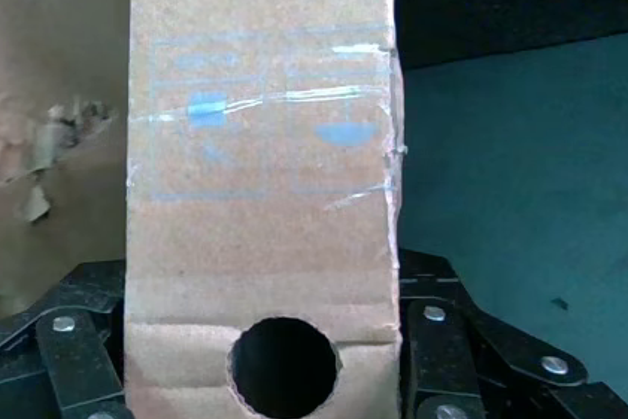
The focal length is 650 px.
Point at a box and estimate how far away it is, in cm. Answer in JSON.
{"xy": [214, 32], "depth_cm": 12.5}
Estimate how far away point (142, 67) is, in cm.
12.7
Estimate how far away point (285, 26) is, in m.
0.12
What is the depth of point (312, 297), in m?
0.12
